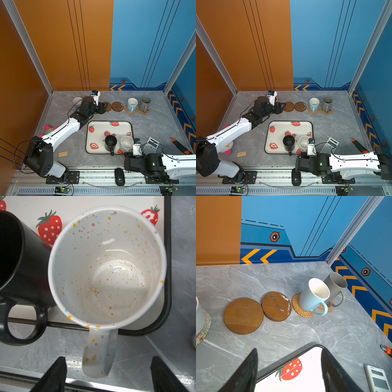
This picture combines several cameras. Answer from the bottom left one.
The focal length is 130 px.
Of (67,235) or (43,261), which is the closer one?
(67,235)

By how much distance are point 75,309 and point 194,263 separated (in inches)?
6.56

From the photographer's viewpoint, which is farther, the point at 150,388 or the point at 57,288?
the point at 150,388

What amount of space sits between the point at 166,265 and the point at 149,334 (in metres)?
0.111

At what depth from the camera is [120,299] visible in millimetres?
174

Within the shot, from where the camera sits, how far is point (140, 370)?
16.6 centimetres

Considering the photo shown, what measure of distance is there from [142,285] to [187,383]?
0.121 m

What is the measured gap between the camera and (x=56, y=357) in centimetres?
20.1

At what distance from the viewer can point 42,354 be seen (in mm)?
209

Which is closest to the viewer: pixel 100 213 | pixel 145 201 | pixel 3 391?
pixel 100 213

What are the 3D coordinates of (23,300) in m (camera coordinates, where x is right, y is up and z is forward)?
(-0.077, -0.006, 0.146)

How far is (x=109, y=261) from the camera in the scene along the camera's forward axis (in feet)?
0.545

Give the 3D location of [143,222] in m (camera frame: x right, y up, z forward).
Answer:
(0.034, 0.049, 0.092)

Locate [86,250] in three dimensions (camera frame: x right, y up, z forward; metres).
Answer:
(-0.011, 0.042, 0.134)

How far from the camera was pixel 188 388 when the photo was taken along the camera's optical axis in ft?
0.486

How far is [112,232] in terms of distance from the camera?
120mm

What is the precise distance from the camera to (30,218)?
0.829ft

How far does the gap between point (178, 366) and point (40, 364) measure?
191mm

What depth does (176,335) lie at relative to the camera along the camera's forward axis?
0.521 feet

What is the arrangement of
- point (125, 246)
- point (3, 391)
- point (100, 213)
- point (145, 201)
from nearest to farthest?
point (100, 213) → point (125, 246) → point (145, 201) → point (3, 391)

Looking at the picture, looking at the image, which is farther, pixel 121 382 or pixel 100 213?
pixel 121 382

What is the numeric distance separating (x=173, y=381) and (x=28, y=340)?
0.151 metres

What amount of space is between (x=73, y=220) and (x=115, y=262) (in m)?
0.077
